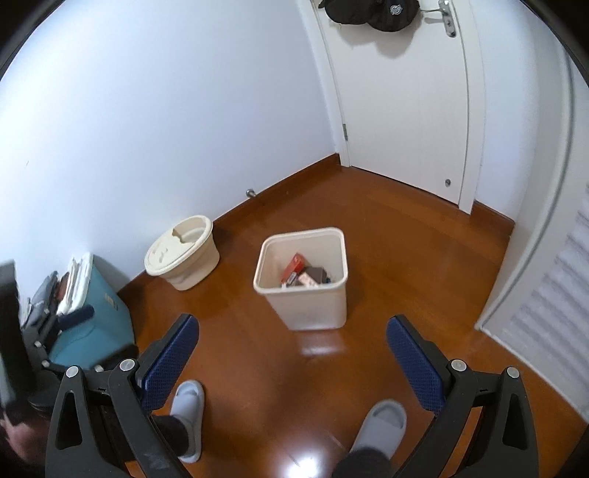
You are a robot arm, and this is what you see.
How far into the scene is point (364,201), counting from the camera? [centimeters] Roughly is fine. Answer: about 115cm
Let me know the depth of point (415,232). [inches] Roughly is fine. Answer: about 36in
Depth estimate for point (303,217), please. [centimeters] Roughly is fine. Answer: about 118cm
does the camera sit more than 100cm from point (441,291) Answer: nope
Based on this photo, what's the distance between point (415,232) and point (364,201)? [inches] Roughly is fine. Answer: about 14in
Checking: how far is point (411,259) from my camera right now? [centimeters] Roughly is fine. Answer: about 82cm
